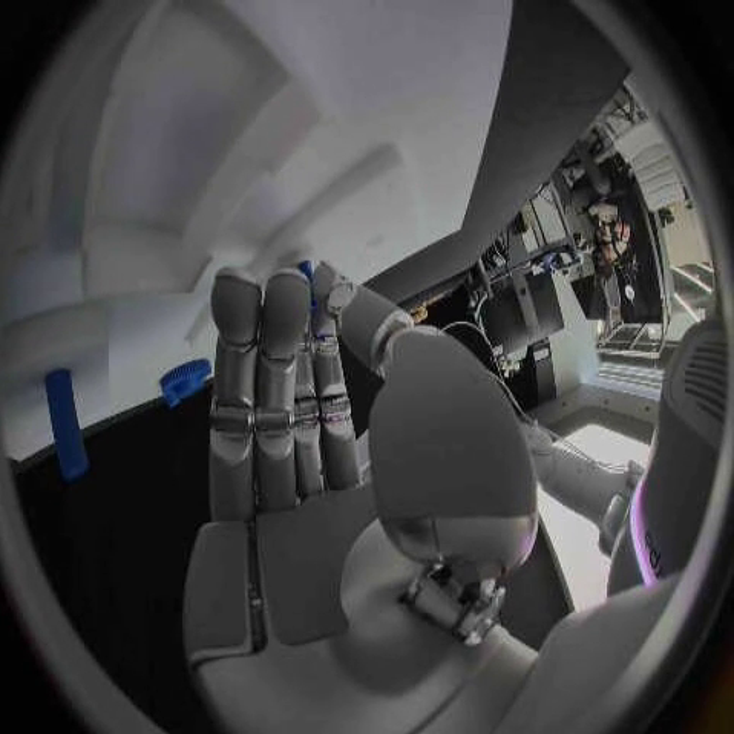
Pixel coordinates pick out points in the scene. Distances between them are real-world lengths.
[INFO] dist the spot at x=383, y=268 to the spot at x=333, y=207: 0.15m.
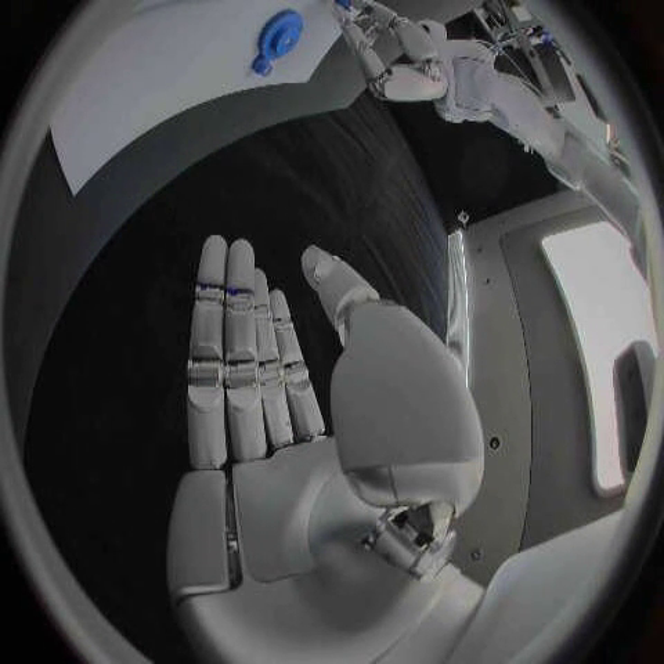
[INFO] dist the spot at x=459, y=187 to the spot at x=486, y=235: 0.66m.
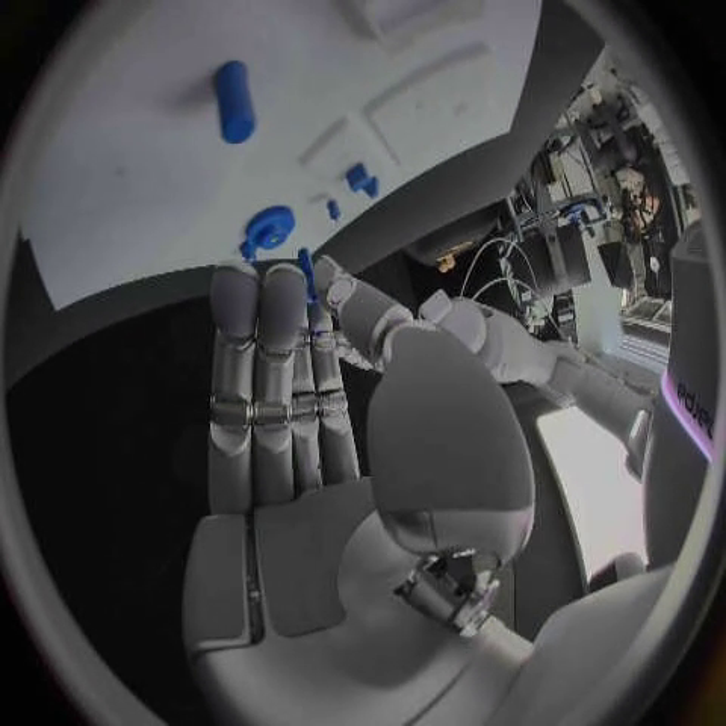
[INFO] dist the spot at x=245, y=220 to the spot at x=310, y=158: 0.09m.
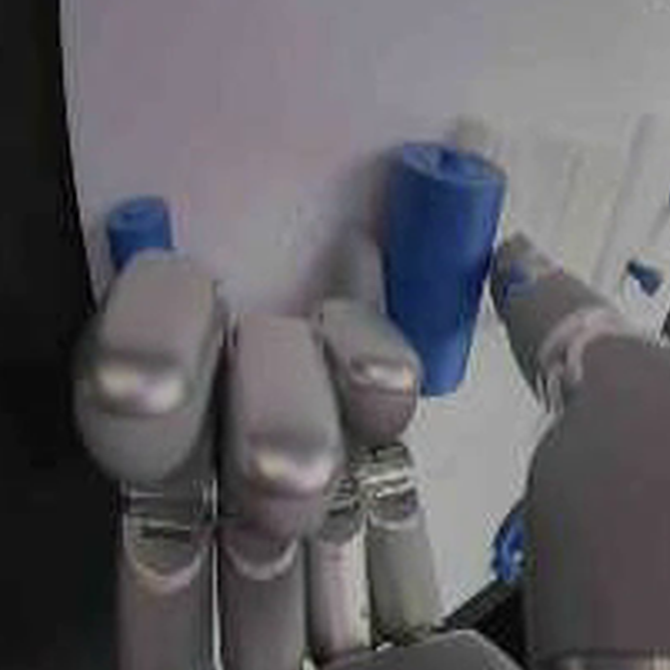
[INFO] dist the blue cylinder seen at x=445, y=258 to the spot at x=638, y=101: 0.14m.
